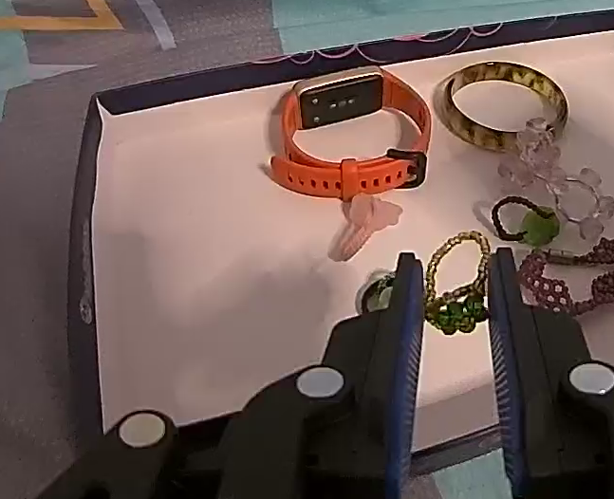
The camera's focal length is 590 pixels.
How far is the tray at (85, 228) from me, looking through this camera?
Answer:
The camera is 21.4 cm from the tray at (85, 228).
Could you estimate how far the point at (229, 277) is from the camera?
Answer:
About 22.2 cm from the camera.
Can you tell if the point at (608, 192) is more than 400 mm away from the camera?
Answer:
no
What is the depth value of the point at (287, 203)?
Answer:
The depth is 24.2 cm.
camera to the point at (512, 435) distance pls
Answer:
Around 7.7 cm.
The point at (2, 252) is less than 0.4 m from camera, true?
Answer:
yes
